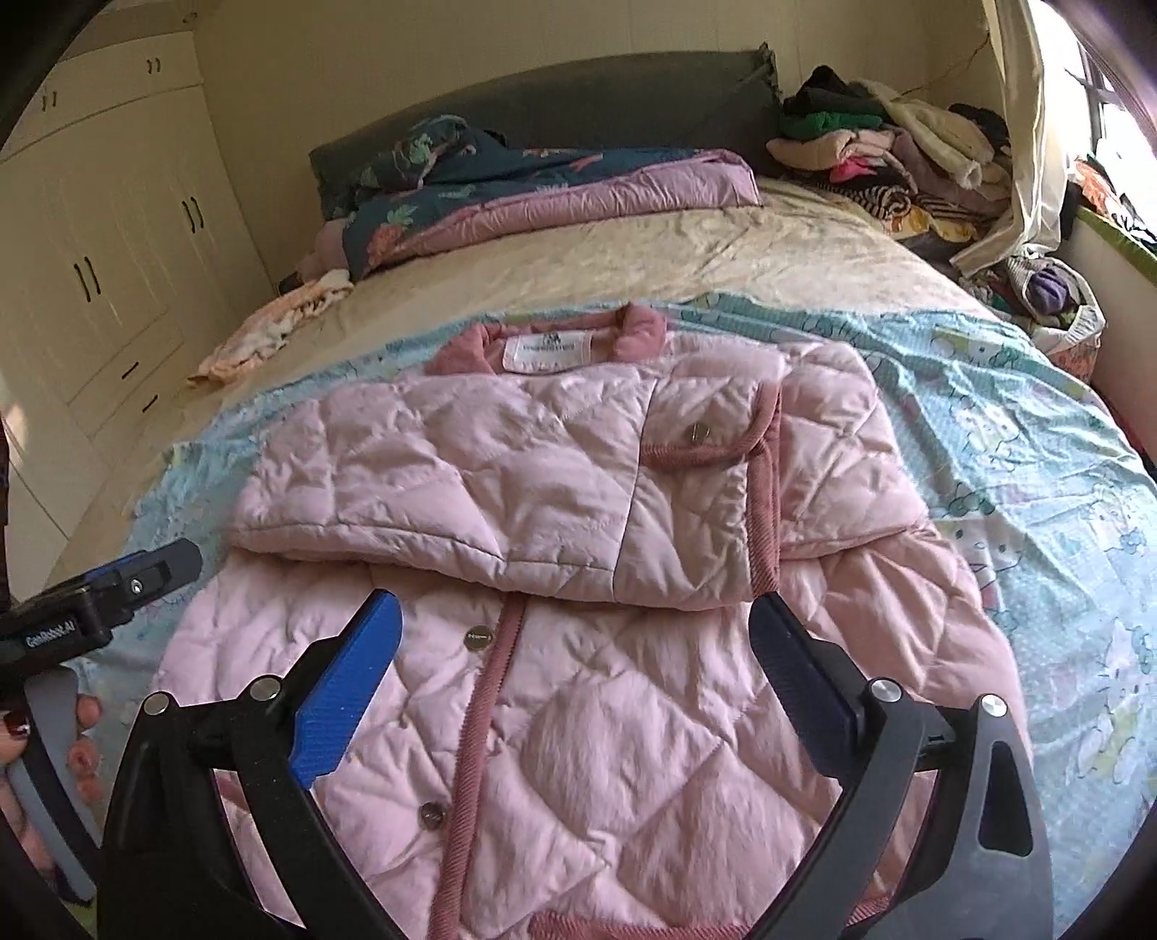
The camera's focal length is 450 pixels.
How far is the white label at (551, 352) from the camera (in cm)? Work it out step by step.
Actual size ≈ 8.7 cm
Endpoints: (503, 356), (590, 349)
Size in the image = √((590 - 503)² + (356 - 349)²) = 87 px
Distance from the camera = focal length · actual size / size in the image = 450 · 8.7 / 87 = 45.0 cm
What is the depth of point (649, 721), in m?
0.163
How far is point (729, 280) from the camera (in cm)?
57.0
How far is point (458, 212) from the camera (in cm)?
101.8
